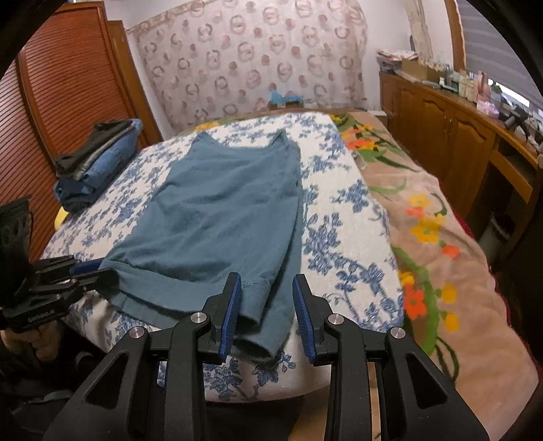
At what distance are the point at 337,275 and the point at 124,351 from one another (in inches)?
5.89

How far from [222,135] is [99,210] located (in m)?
0.307

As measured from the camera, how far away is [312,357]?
0.064 m

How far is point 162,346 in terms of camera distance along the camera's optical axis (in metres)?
0.063

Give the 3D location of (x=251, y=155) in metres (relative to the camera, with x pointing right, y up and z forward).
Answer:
(-0.021, 0.102, 0.298)

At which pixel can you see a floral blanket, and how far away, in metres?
(441, 237), 0.398 metres

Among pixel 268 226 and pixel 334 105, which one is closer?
pixel 268 226

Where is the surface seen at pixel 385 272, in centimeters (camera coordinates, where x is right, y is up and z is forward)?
(9.7, -3.9, 14.6)

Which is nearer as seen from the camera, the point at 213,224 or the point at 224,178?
the point at 213,224

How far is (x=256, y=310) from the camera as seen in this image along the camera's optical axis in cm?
12.0

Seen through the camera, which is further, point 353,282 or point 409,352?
point 353,282

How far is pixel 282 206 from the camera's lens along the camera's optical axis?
20.8 centimetres

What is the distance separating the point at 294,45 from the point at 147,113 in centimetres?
168.6

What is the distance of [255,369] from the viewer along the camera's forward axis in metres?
0.120

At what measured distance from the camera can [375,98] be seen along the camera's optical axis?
165.0cm

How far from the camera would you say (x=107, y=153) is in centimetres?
37.1

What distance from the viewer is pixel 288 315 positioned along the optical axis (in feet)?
0.443

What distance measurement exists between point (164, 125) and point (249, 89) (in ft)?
3.587
